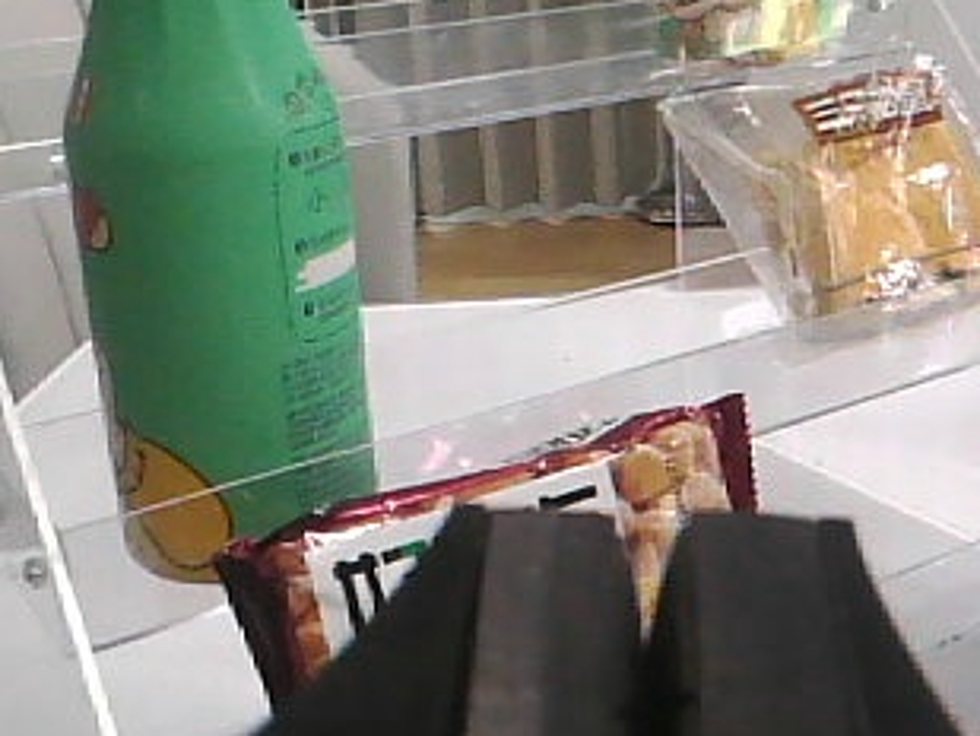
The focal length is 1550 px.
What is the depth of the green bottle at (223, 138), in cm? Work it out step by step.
True span ≈ 6.4 cm
Edges: (64, 163), (340, 120)
Apparent span = √((340 - 64)² + (163 - 120)²) = 279 px
Distance = focal length · true span / apparent span = 1550 · 6.4 / 279 = 35.6 cm
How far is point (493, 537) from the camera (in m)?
0.11
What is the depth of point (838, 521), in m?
0.12
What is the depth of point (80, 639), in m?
0.34
